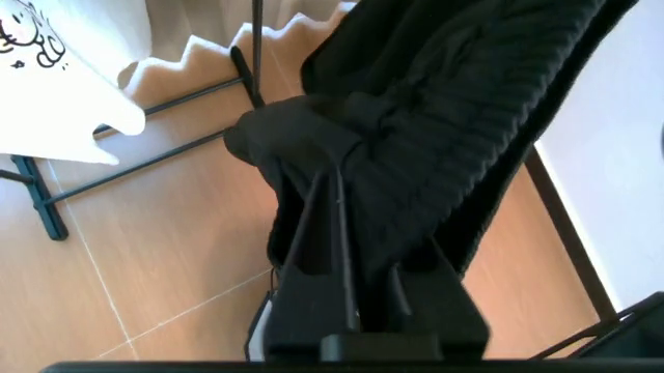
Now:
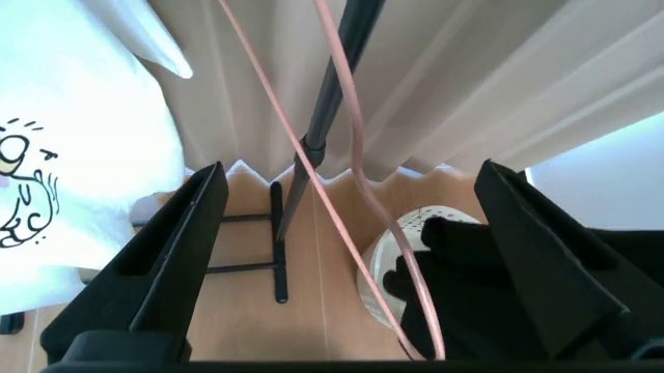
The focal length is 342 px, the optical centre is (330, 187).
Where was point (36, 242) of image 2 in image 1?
[63, 68]
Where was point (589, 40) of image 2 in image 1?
out of view
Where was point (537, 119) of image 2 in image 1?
out of view
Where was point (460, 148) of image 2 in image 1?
out of view
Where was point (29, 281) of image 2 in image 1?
[67, 128]
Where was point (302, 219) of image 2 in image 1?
[269, 74]
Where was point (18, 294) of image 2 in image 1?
[65, 139]
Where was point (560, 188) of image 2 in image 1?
out of view
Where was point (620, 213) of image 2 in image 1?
out of view
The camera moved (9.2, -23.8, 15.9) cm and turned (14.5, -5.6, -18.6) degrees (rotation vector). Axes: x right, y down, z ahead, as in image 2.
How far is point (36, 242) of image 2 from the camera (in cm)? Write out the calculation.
In image 1: (63, 68)
Lens distortion: small
Corrected for the turn = (63, 68) rotated by (-14.5, 5.6, 18.6) degrees = (161, 99)
Parallax in y = 99 - 242 = -143 px
Pixels from centre = 99 - 187 = -88 px
Depth = (focal length × move down - pixels from centre × move ahead) / parallax = (342 × (-23.8) - (-88) × 15.9) / (-143) = (-8139.6 - (-1399.2)) / (-143) = -6740.4 / (-143) = 47.1 cm
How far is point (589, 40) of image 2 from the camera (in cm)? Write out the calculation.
In image 1: out of view, so can't triangulate
Depth by eye ≈ 57.6 cm
